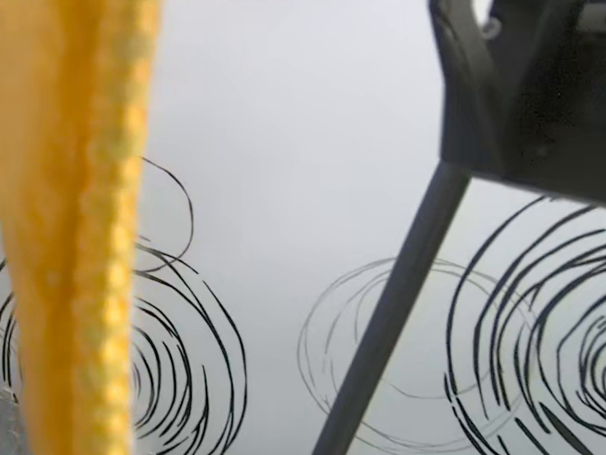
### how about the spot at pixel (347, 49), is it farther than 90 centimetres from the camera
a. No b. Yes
a. No

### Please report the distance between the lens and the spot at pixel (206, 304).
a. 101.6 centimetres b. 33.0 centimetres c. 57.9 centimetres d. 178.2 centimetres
c. 57.9 centimetres

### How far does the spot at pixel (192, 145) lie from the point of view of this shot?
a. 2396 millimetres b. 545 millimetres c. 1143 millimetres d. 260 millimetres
b. 545 millimetres

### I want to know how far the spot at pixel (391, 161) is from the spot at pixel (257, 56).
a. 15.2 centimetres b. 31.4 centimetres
a. 15.2 centimetres

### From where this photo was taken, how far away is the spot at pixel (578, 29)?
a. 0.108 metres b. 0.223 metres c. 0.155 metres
b. 0.223 metres

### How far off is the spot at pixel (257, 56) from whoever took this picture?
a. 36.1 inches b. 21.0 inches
b. 21.0 inches

